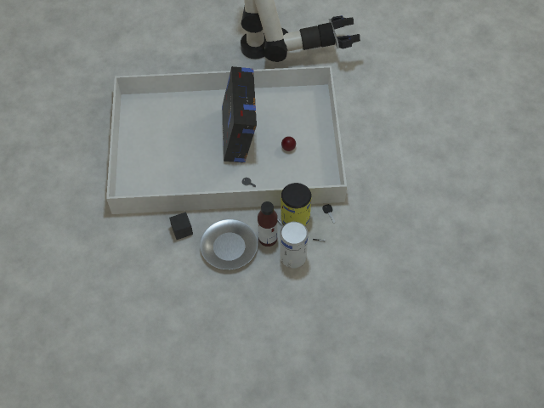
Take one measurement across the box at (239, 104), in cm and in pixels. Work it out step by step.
Real size ≈ 24.6 cm
Edge pixels: (239, 67), (239, 161)
Size in the image = 161 - 67 = 94 px
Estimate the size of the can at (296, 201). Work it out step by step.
Real size ≈ 9.5 cm
Edge pixels: (296, 183), (296, 221)
Size in the image = 221 - 183 = 38 px
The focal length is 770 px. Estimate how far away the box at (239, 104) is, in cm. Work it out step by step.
Distance from the camera = focal length · real size / size in the image = 770 · 24.6 / 94 = 201.5 cm
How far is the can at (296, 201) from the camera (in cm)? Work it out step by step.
Distance from the camera = focal length · real size / size in the image = 770 · 9.5 / 38 = 192.5 cm
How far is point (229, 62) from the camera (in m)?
2.23
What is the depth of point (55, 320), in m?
1.81
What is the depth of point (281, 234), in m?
1.79
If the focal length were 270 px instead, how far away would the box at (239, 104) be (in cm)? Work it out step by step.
Distance from the camera = focal length · real size / size in the image = 270 · 24.6 / 94 = 70.7 cm
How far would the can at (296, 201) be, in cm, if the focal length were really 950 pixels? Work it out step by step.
Distance from the camera = focal length · real size / size in the image = 950 · 9.5 / 38 = 237.5 cm
